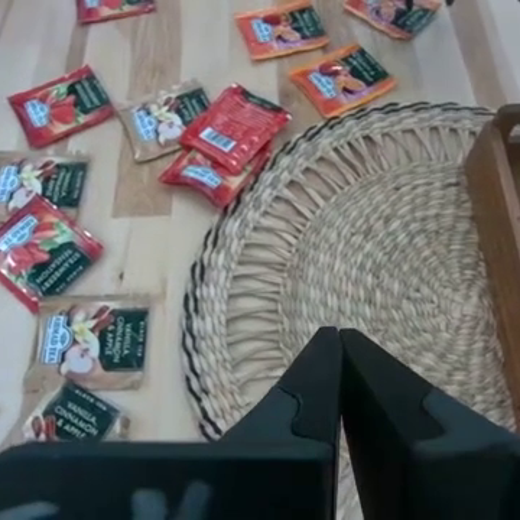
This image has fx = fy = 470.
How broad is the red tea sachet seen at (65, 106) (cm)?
7.3 centimetres

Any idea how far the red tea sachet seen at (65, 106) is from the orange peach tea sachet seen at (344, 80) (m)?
0.243 metres

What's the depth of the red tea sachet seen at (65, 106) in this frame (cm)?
39.9 centimetres

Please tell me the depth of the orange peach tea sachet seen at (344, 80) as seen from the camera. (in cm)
41.9 centimetres

